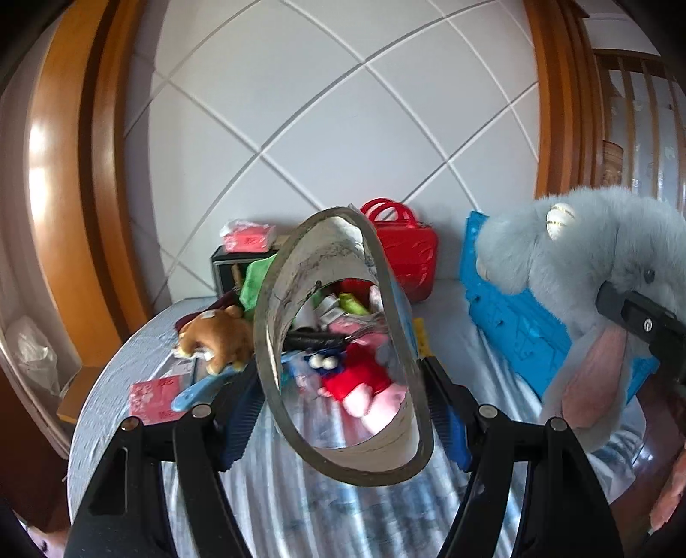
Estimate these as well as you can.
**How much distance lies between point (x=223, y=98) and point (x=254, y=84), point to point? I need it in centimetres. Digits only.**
9.6

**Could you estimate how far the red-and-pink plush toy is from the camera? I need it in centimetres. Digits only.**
39.5

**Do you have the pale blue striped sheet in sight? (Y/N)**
Y

